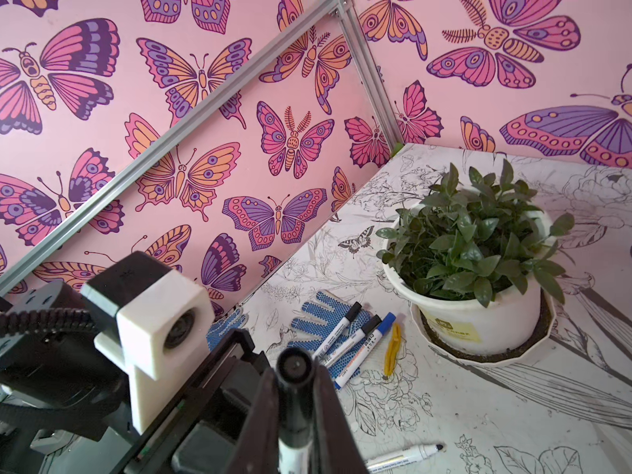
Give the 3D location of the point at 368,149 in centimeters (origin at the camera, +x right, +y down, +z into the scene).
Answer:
(15.0, -24.3, 80.1)

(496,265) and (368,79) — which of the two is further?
(368,79)

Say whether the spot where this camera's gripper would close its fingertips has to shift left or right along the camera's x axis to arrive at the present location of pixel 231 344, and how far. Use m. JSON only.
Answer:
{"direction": "left", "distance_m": 0.050}

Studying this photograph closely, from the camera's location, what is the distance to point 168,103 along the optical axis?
0.538 m

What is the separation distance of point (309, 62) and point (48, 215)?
0.660m

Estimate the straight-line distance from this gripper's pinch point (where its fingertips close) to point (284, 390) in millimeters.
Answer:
16

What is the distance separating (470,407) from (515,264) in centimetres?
19.8

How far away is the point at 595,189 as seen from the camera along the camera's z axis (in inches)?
16.88

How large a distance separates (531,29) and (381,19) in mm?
294

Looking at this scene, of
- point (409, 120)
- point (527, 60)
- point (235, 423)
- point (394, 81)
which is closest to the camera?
point (235, 423)

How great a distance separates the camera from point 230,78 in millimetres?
552

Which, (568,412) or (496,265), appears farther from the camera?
(568,412)

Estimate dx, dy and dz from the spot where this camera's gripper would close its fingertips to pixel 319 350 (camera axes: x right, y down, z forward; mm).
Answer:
(14, 133, 370)

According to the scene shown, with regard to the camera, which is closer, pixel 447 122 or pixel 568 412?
pixel 568 412

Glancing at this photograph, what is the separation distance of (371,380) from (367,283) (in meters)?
0.165

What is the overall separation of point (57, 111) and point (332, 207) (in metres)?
0.658

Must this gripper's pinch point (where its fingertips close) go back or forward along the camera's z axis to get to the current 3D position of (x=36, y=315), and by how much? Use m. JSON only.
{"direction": "forward", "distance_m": 0.017}

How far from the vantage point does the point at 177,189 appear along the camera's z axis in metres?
0.599

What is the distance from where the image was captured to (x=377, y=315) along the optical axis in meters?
0.445

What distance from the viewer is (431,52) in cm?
55.3

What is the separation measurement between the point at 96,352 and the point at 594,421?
43.6 centimetres

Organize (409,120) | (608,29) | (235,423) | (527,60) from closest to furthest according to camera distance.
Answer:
(235,423) → (608,29) → (527,60) → (409,120)

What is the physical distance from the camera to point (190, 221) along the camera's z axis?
2.093ft

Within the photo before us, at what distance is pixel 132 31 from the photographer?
1.561 feet

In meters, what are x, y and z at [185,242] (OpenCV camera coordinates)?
(-0.333, 0.013, 0.649)

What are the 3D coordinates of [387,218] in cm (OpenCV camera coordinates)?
(15.7, -4.0, 61.3)

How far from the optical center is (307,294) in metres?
0.590
